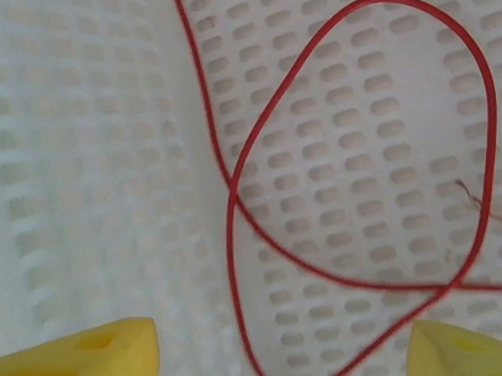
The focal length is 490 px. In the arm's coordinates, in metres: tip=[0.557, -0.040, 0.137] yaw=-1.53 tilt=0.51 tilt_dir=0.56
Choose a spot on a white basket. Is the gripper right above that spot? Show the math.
White basket: pixel (77, 192)
Going straight down, the gripper lands at: (353, 245)
Offset right in the image ≈ -0.082 m
Offset up in the image ≈ 0.024 m
Image right, in the arm's axes = (cos(yaw), sin(yaw)) = (cos(-1.53), sin(-1.53)) = (0.041, -0.999)
Image up, in the arm's axes = (-sin(yaw), cos(yaw)) = (0.999, 0.041)
Move = offset right × image right + offset up × image up = -0.082 × (0.041, -0.999) + 0.024 × (0.999, 0.041) = (0.021, 0.083) m
New position = tip + move = (0.557, -0.040) + (0.021, 0.083) = (0.578, 0.043) m
Distance to move = √(0.021² + 0.083²) = 0.086 m
Lined up (within 0.02 m)? 0.086 ≥ 0.02, so no
